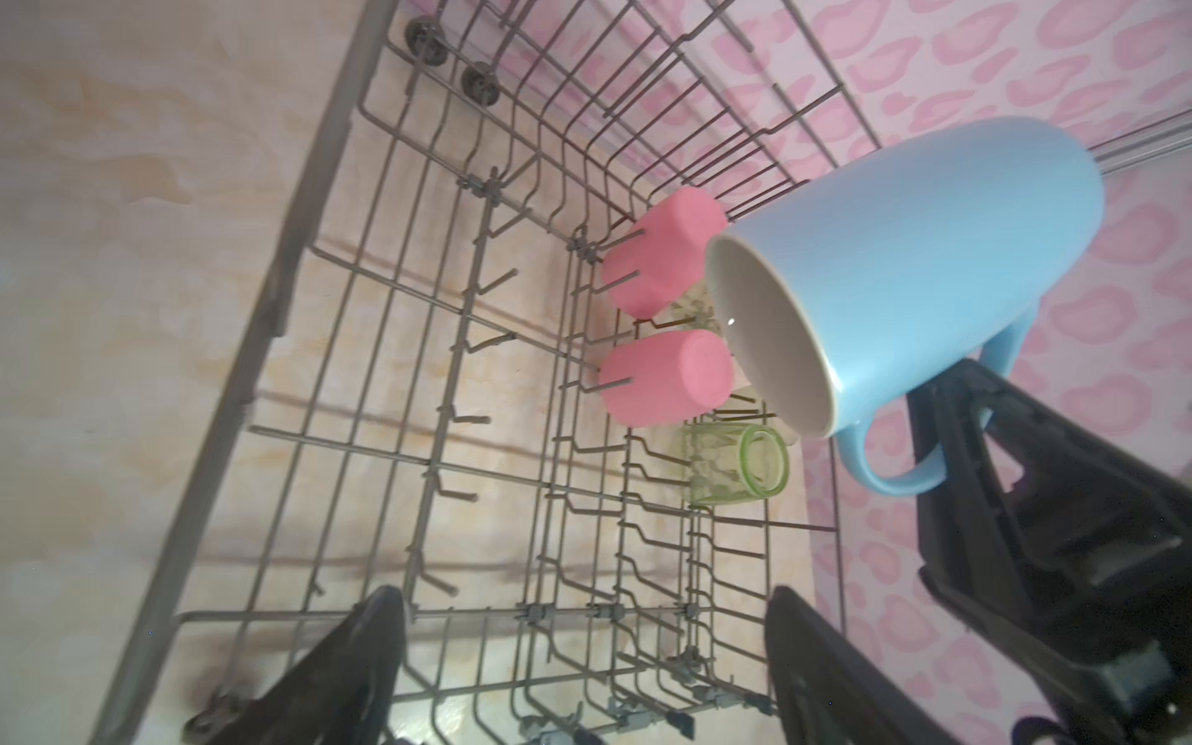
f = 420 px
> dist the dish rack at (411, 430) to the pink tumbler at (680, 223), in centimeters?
about 25.4 cm
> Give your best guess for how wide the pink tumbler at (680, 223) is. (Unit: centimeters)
about 7.0 cm
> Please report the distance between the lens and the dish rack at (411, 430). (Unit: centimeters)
about 31.2 cm
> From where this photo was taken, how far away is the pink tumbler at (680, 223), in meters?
about 0.325 m
